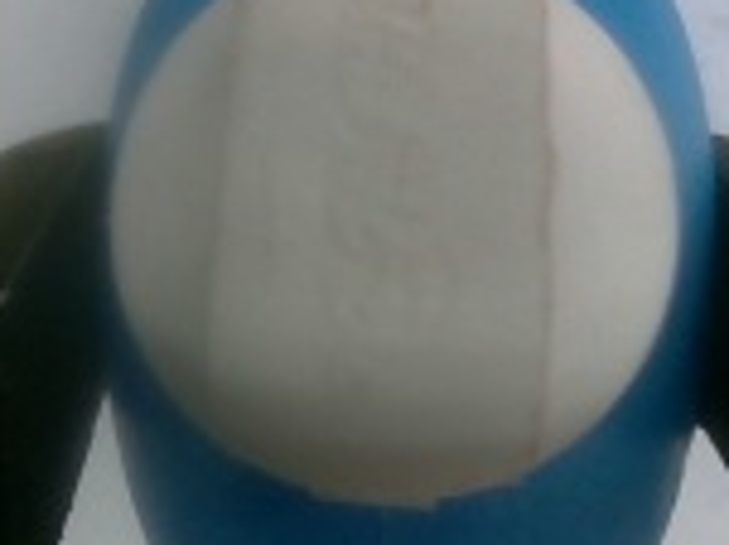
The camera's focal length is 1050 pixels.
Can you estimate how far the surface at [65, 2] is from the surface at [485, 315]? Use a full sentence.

Measured point to point, the surface at [485, 315] and the surface at [65, 2] are 16 inches apart.

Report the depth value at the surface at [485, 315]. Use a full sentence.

Looking through the camera, the surface at [485, 315] is about 3 inches away.

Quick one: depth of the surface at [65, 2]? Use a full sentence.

From where the picture was taken, the surface at [65, 2] is about 17 inches away.

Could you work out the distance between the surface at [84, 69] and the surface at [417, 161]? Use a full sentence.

The 3D distance between the surface at [84, 69] and the surface at [417, 161] comes to 15 inches.

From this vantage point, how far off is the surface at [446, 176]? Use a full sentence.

The camera sees the surface at [446, 176] at a depth of 3 inches.

